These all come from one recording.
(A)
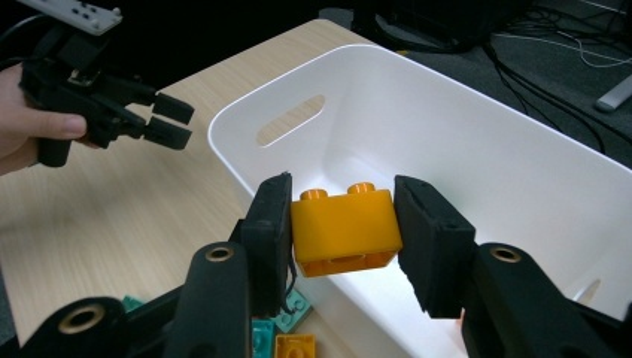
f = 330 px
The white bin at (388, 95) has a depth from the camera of 12 inches.
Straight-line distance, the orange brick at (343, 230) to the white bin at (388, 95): 10 inches.
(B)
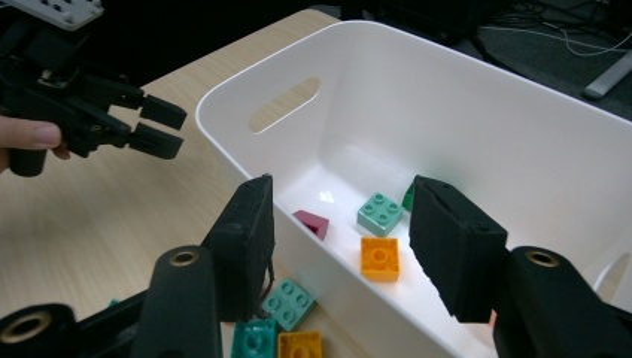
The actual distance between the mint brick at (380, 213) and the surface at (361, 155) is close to 4 inches.
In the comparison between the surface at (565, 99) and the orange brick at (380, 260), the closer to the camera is the surface at (565, 99).
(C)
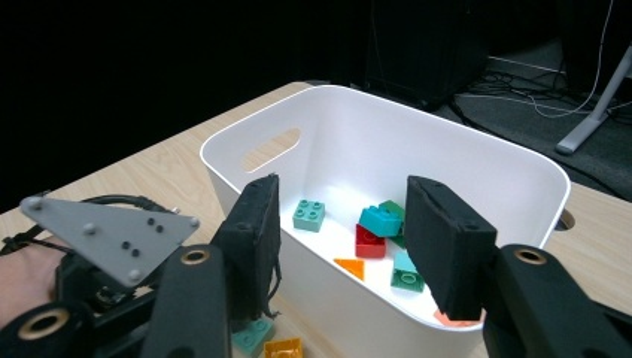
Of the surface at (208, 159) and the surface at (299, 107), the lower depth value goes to the surface at (208, 159).
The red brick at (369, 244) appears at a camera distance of 14 inches.
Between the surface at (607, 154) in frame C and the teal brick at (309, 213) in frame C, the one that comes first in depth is the teal brick at (309, 213) in frame C.
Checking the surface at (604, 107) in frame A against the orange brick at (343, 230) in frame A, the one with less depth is the orange brick at (343, 230) in frame A.
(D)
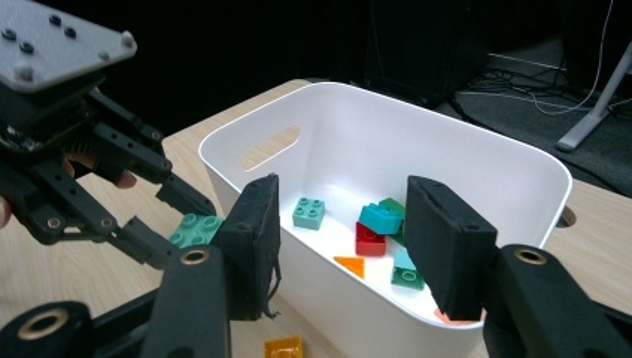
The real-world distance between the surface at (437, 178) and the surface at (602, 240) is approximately 8 inches.
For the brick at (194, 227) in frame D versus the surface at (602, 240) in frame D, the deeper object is the surface at (602, 240) in frame D.
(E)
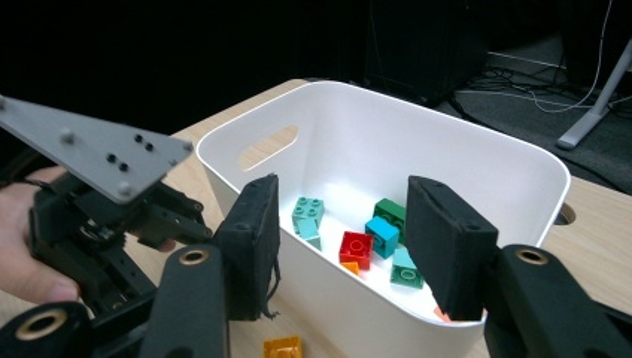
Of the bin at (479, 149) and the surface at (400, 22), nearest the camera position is the bin at (479, 149).
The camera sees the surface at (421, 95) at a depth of 71 inches.
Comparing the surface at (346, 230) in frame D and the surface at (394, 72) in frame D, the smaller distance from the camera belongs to the surface at (346, 230) in frame D.
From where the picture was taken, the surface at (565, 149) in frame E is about 58 inches away.
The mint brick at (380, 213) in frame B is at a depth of 12 inches.
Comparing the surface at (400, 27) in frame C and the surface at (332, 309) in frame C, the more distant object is the surface at (400, 27) in frame C.
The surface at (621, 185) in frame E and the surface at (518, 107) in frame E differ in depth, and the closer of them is the surface at (621, 185) in frame E.
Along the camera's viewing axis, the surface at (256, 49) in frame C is 46 inches out.
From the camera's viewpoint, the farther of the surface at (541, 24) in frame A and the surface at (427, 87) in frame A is the surface at (541, 24) in frame A.
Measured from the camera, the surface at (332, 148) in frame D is 16 inches away.
